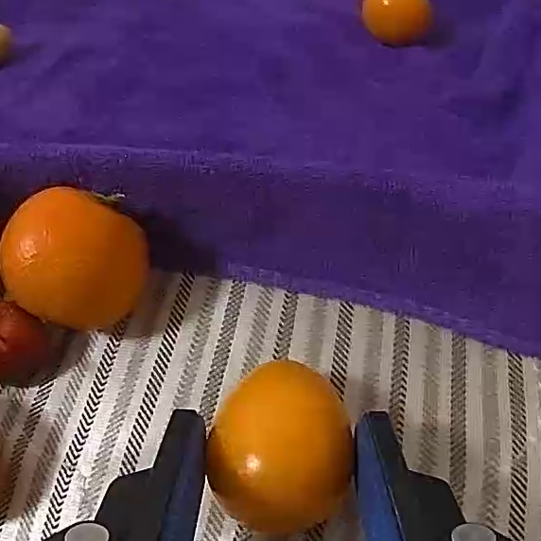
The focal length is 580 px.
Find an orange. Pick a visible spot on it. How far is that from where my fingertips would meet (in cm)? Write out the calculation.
Where the fingertips would meet: at (285, 440), depth: about 12.9 cm
Orange: at (281, 447), depth: about 10.8 cm
Forward = object depth - fingertip depth = 10.8 - 12.9 = -2.1 cm
Right of the fingertips: about -0.1 cm
Down from the fingertips: about -0.4 cm
Total distance = sqrt(forward^2 + right^2 + down^2) = sqrt((-2.1)^2 + (-0.1)^2 + (-0.4)^2) = 2.1 cm
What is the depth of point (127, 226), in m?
0.148
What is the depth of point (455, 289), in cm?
14.8
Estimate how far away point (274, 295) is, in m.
0.166
